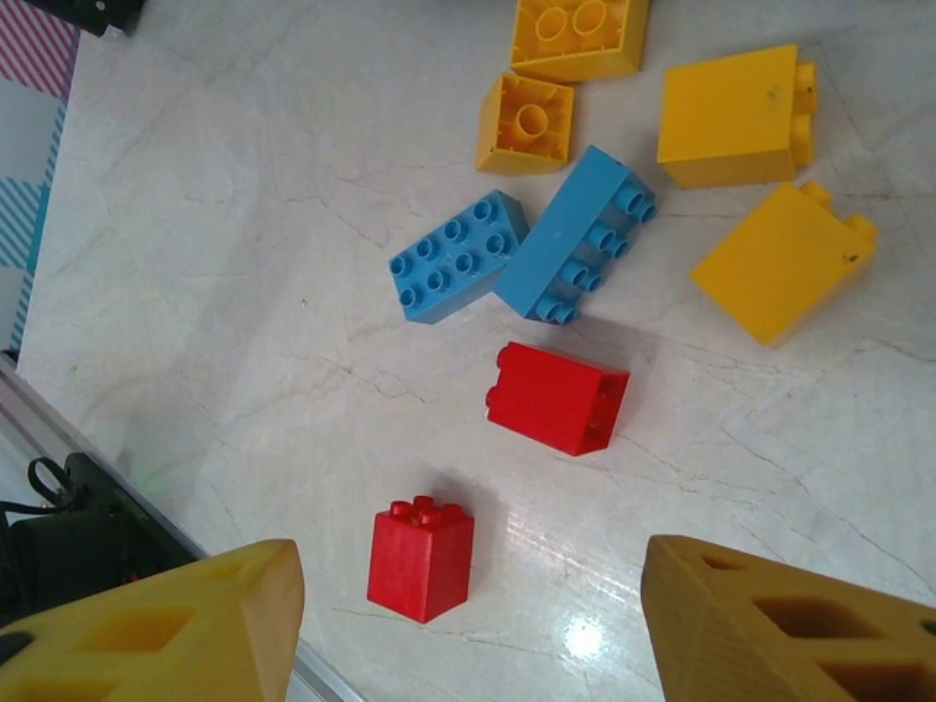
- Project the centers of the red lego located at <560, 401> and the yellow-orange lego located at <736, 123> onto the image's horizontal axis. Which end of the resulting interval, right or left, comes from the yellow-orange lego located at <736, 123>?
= right
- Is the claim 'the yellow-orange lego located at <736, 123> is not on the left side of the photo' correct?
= yes
